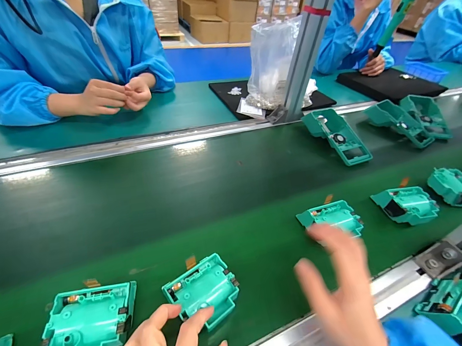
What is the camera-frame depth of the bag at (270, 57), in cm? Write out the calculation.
Edge pixels: (277, 21), (258, 106)
True span parallel to the image plane ≈ 23.9 cm
Span in the image = √((277 − 258)² + (106 − 21)²) = 87 px
Focal length ≈ 230 px
Depth = focal length × true span ÷ span in the image = 230 × 23.9 ÷ 87 = 63.2 cm
